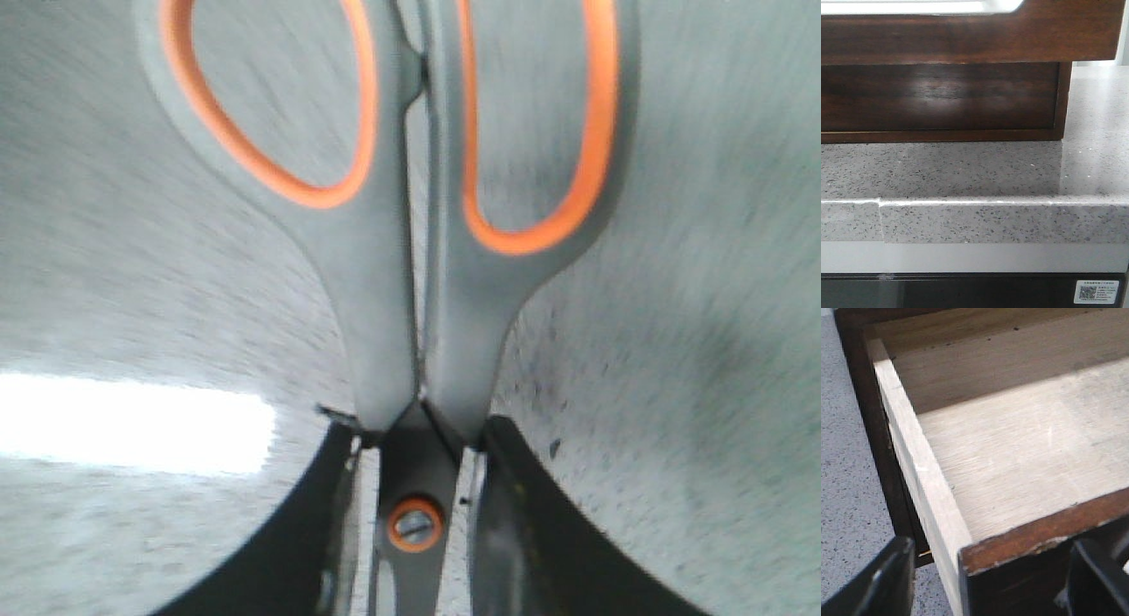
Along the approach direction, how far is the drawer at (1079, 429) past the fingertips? ~14.9 centimeters
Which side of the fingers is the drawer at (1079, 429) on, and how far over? 5.5 centimeters right
